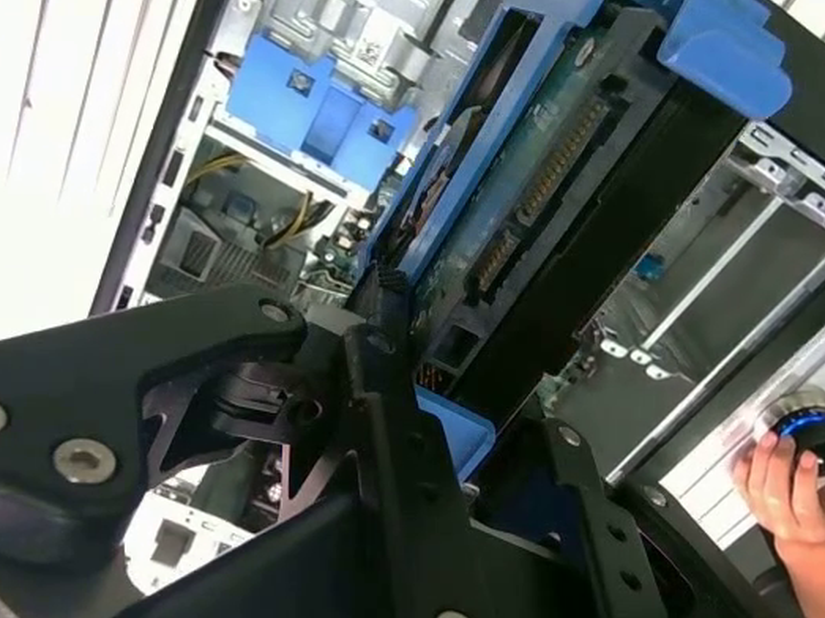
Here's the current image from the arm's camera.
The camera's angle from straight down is 26°.
